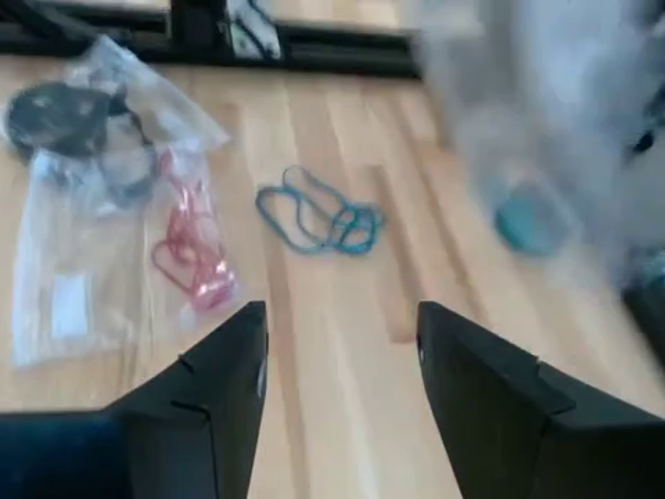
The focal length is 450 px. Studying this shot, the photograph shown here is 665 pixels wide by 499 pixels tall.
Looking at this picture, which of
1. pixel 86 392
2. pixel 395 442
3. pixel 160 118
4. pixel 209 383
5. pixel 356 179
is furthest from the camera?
pixel 356 179

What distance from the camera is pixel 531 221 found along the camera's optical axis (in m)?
0.414

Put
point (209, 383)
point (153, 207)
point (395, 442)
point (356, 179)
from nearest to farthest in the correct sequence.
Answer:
point (209, 383) < point (395, 442) < point (153, 207) < point (356, 179)

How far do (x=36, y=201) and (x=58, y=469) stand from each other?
0.359m

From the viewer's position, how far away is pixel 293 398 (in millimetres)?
303

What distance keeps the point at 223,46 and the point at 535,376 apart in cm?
47.1

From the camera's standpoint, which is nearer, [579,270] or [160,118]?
[160,118]

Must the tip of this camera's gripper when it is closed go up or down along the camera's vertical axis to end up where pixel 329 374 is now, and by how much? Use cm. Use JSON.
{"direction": "down", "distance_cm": 7.0}

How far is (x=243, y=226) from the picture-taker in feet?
1.216

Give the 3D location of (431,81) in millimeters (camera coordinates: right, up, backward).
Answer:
(115, 197, -532)

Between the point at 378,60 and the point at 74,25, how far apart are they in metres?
0.319

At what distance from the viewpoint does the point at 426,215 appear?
1.396ft

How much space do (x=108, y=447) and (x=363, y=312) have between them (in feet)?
1.059

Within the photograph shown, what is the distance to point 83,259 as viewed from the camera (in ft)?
1.040

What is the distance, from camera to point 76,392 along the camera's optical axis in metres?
0.273

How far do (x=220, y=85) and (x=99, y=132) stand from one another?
145 millimetres

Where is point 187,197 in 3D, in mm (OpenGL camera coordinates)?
(-117, 42, -359)

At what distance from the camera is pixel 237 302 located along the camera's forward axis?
1.090 feet

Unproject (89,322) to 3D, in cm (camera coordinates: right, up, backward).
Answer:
(-16.5, -4.9, -29.6)

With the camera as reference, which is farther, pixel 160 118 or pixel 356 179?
pixel 356 179

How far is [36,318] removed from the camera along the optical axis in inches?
11.37

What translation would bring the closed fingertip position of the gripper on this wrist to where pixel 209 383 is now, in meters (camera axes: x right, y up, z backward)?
(-0.023, -0.001, 0.045)

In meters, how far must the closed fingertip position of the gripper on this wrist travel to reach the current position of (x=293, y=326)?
0.229

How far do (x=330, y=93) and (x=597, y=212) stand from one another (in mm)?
300

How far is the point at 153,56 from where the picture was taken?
44.4 centimetres

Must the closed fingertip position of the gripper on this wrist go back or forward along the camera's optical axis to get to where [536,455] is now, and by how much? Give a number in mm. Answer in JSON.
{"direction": "back", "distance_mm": 46}

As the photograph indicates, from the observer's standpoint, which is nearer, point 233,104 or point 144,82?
point 144,82
